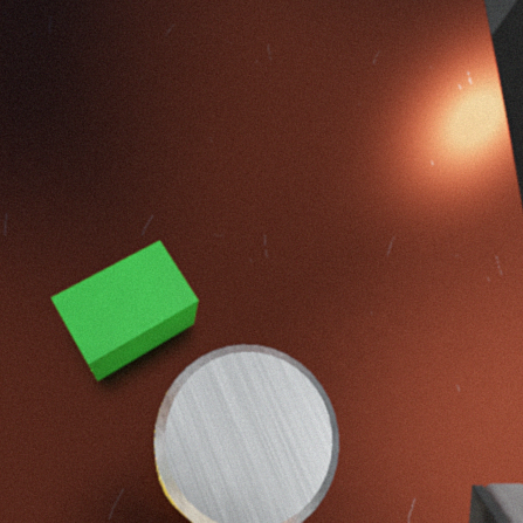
Input: my fingertips and the spot at pixel column 129, row 385: how far apart? I need it in millimetres. No need to be exact. Format: JSON
Output: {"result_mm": 233}
Input: Does the ray from the fingers go within 30 mm of the block located at column 128, row 309? Format: JSON
Output: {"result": false}
Input: How far must the end effector move forward until its tips are level with the block located at column 128, row 309? I need it in millimetres. No need to be exact. Format: JSON
Output: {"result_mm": 194}
Input: Is the spot at pixel column 353, row 311 leftward or rightward of the gripper? Format: JSON
Output: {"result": "right"}
Input: What is the Euclidean distance from the gripper fingertips to the can located at column 246, row 439? I need it in millimetres. No need to be exact. Format: JSON
Output: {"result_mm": 118}
Input: Estimate the distance from the camera to the spot at pixel column 353, row 311. I need it in millimetres. No need to be exact. Format: JSON
Output: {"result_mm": 371}
